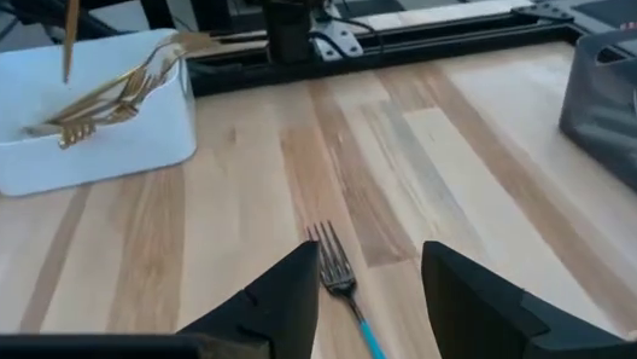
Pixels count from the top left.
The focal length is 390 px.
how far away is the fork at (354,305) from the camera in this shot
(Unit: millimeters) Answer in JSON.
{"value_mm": 250}

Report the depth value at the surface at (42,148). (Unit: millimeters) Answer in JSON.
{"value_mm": 334}

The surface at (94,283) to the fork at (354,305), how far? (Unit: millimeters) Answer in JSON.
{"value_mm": 185}

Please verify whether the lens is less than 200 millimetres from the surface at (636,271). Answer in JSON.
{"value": false}

